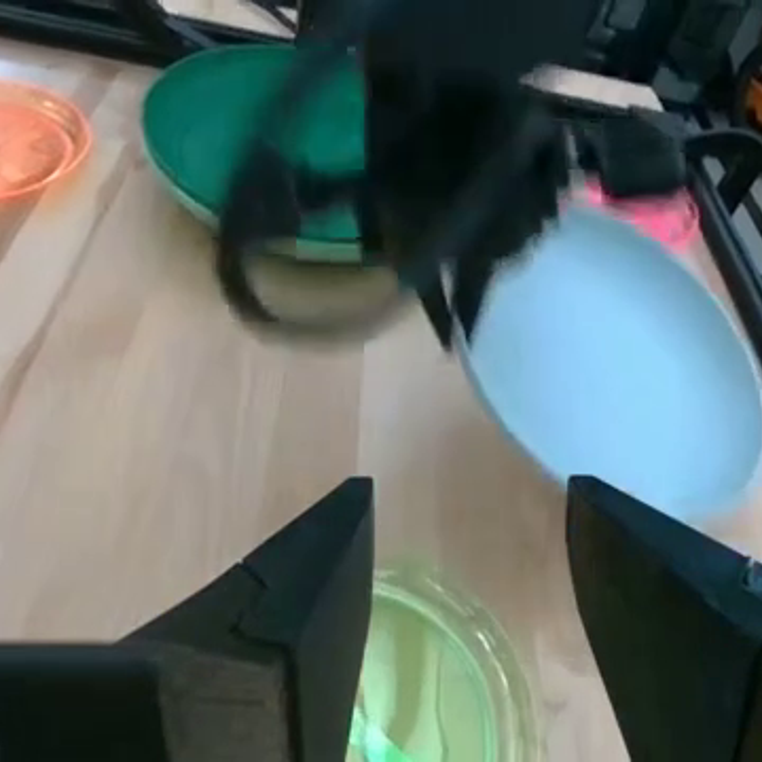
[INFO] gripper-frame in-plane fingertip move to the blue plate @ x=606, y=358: right by 4.1 in / down by 2.6 in
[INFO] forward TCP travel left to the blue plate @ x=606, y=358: 10.7 in
